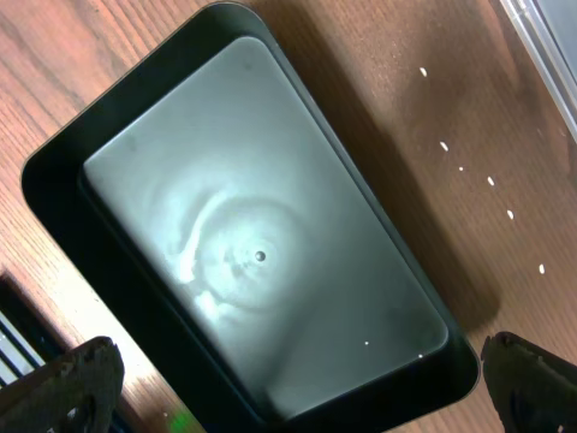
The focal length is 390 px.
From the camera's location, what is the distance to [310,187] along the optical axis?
25.7 cm

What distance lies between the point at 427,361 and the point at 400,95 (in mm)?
182

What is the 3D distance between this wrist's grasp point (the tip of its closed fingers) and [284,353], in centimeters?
20.9

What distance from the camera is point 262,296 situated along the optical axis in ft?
0.929

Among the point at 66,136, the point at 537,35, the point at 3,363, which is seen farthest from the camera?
the point at 3,363

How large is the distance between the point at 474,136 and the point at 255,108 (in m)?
0.137

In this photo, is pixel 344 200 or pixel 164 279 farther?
pixel 164 279

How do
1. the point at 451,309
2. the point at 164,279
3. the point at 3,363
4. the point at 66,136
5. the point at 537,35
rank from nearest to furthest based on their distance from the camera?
the point at 537,35
the point at 66,136
the point at 451,309
the point at 164,279
the point at 3,363

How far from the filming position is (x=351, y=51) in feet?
0.771

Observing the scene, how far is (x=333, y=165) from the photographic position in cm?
25.1

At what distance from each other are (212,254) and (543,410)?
236 millimetres

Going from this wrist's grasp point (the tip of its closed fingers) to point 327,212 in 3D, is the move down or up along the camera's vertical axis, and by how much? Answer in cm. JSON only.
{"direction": "up", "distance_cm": 3.7}

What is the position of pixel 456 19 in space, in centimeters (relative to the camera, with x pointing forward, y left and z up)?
(22.2, -9.7, 11.4)

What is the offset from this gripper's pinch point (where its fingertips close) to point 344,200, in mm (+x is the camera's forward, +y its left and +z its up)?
(160, -35, 45)

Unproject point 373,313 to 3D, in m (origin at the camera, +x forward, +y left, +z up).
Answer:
(0.272, -0.060, -0.068)

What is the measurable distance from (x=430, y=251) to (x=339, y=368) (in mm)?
110

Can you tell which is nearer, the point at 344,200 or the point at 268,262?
the point at 344,200

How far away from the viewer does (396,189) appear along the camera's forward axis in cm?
25.1

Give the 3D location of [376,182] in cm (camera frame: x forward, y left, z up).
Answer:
(25.2, -5.7, 2.2)

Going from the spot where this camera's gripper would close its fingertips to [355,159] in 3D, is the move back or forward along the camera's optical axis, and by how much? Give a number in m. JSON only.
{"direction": "forward", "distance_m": 0.156}

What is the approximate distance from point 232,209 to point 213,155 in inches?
1.52

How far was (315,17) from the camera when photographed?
0.234 m

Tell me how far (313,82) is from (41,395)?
21.5 cm

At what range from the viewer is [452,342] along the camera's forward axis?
0.264m

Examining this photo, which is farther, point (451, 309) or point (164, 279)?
point (164, 279)

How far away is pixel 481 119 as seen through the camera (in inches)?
9.17

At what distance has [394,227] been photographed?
23.9 cm
